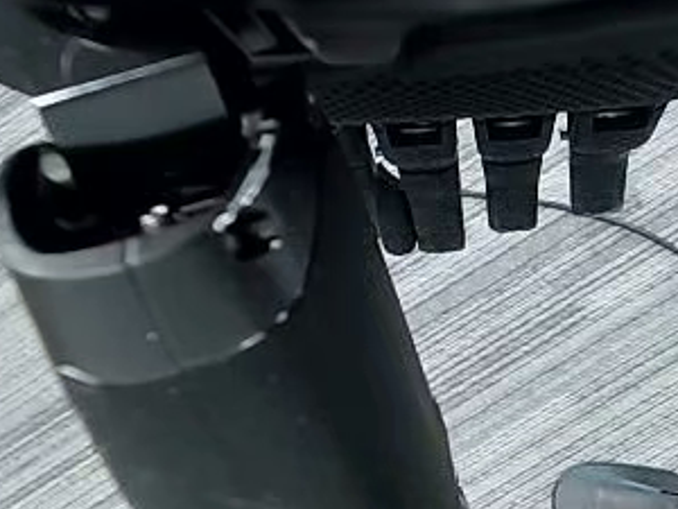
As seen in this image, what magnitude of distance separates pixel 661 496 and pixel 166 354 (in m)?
0.523

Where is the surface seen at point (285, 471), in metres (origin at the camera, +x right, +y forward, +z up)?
(-0.005, 0.072, -0.023)

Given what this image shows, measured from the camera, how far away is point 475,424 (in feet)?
1.867

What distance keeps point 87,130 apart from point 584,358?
0.548m

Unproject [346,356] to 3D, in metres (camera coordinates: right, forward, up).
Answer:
(0.001, 0.070, -0.011)

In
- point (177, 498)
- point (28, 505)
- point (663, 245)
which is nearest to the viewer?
point (177, 498)

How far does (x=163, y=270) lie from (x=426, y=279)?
0.562 m

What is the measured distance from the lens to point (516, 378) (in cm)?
56.6

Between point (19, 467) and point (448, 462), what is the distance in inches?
26.75

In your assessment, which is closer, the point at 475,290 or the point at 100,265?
the point at 100,265

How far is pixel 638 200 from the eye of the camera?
1.870 feet

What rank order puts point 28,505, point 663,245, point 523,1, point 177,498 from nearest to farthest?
point 523,1 → point 177,498 → point 663,245 → point 28,505

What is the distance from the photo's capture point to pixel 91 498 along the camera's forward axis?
64.3 cm

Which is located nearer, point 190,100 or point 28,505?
point 190,100

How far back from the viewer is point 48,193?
0.068 metres

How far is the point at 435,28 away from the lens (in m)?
0.057

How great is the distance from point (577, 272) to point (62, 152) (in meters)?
0.556

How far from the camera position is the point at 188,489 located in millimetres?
73

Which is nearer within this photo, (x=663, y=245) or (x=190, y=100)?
(x=190, y=100)

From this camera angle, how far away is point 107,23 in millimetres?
59

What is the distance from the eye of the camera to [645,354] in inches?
21.15

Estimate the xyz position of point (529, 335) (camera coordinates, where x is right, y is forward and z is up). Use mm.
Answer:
(166, 571, -71)

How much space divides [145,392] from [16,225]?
0.061 ft
